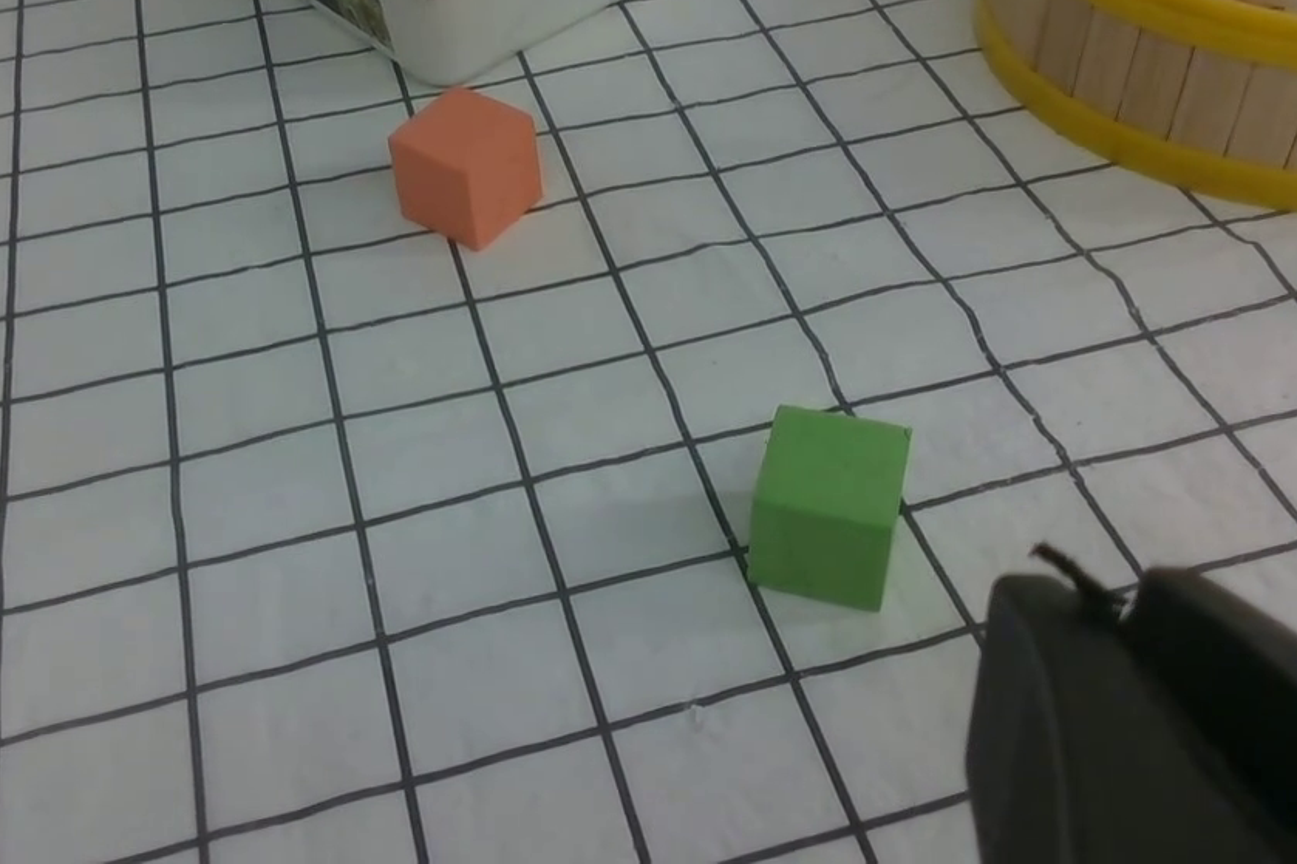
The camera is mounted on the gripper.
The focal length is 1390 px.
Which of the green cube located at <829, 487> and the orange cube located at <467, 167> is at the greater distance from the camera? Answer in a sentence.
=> The orange cube lies farther out.
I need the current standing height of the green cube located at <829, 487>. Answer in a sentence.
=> Its top is 0.034 meters up.
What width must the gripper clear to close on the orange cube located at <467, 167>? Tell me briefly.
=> 0.054 meters
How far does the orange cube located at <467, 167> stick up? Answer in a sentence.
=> Its top is 0.035 meters up.
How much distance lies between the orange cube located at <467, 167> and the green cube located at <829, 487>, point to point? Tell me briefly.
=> Best guess: 0.168 meters.
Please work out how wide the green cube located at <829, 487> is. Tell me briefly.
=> The green cube located at <829, 487>: about 0.034 meters.
